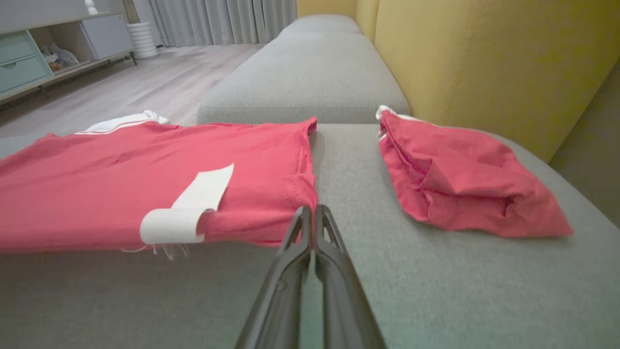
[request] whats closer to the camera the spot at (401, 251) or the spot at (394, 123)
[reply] the spot at (401, 251)
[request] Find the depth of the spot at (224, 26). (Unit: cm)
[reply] The depth is 319.9 cm.
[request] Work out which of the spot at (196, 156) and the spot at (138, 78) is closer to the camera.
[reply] The spot at (196, 156) is in front.
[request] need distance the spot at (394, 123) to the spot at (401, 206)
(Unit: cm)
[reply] 9.9 cm or so.
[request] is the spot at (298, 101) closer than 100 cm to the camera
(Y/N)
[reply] Y
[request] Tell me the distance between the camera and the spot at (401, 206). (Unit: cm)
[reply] That's 23.6 cm.
